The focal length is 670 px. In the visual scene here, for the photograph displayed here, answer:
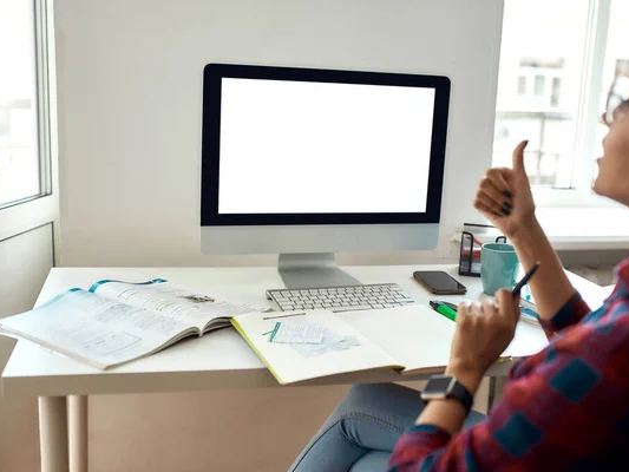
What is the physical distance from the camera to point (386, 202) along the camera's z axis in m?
1.50

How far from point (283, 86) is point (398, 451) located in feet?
2.67

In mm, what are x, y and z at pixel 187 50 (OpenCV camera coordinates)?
(-323, -472, 1714)

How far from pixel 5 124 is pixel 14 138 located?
0.05 metres

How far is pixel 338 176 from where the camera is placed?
4.77ft

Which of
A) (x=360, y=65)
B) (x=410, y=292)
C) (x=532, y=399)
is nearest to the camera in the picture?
(x=532, y=399)

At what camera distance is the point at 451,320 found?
131cm

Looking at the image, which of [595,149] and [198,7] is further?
[595,149]

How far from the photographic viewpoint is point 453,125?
1910 millimetres

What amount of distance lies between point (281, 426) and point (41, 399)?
3.02ft

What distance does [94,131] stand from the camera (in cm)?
171

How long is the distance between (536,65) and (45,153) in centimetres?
155

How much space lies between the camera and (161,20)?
169 centimetres

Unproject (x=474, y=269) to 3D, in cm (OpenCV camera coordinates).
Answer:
(40, 8, 165)

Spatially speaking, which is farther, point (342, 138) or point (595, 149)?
point (595, 149)

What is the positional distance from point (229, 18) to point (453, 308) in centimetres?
93

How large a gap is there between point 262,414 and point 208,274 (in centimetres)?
55

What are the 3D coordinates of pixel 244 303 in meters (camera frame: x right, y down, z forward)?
(-0.14, 0.14, 1.34)

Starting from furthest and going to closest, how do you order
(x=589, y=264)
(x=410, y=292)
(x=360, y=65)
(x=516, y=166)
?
(x=589, y=264), (x=360, y=65), (x=410, y=292), (x=516, y=166)

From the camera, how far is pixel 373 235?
1505mm

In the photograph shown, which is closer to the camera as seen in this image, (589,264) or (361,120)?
(361,120)

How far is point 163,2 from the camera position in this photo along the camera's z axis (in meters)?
1.68

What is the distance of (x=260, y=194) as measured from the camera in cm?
142
